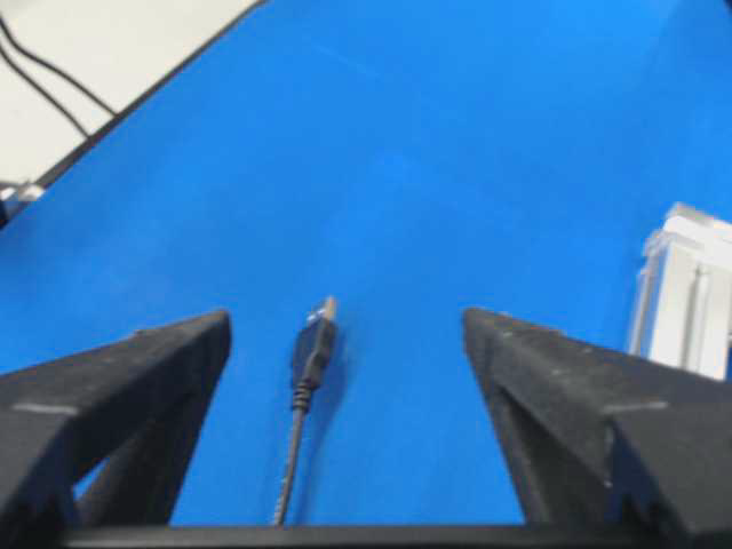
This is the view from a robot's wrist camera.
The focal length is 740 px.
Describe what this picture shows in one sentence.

Two dark gripper fingers are open on either side of a black cable with a metal-tipped connector on a blue surface, with a white and silver object at the right and dark cables over a pale area at the upper left.

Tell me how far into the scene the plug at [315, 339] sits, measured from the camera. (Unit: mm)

266 mm

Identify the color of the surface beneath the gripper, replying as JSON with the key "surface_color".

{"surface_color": "blue"}

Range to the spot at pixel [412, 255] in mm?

314 mm

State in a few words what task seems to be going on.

Apparently grasping a cable connector

